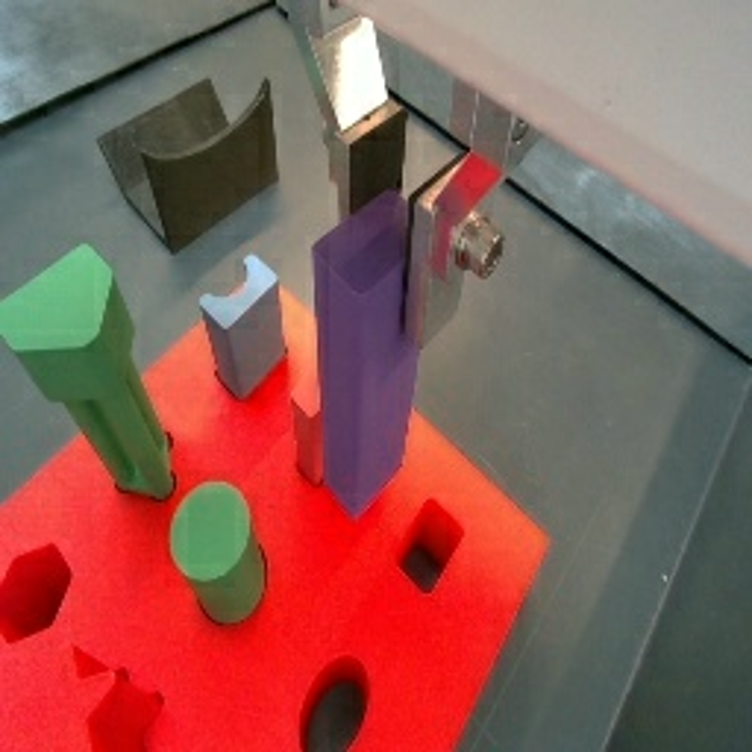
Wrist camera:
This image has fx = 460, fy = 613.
- Ignore everything else; how wide is the purple post? (Unit: inches) Leave out the unit.
= 1.3
- How far does the purple post extend at its longest? (Unit: inches) Leave out the unit.
= 4.1
